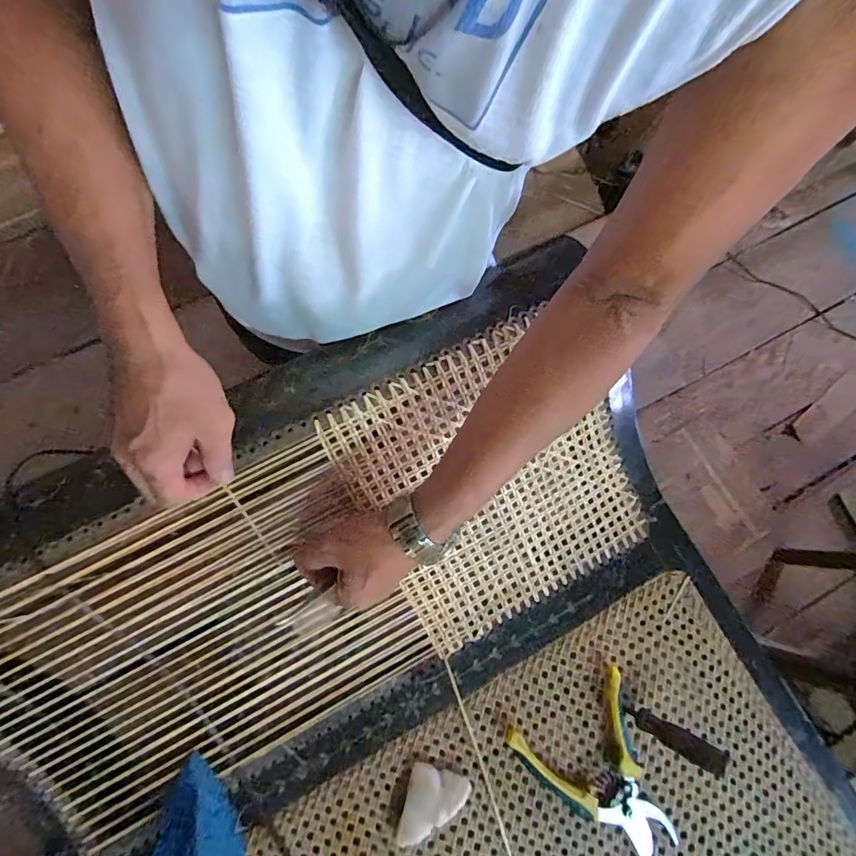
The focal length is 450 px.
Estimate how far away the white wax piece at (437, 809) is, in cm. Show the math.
Edge pixels: (426, 762), (404, 848)
True size ≈ 9.1 cm
Apparent size = √((426 − 404)² + (848 − 762)²) = 89 px
Depth = focal length × true size ÷ apparent size = 450 × 9.1 ÷ 89 = 46.0 cm
